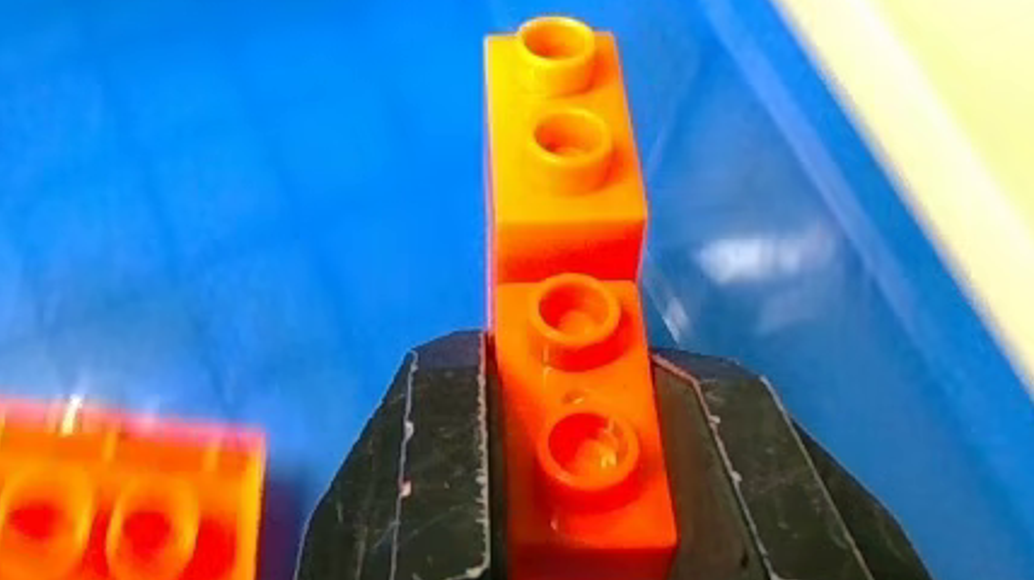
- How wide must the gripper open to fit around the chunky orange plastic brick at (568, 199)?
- Approximately 1.7cm
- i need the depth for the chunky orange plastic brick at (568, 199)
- Approximately 10.5cm
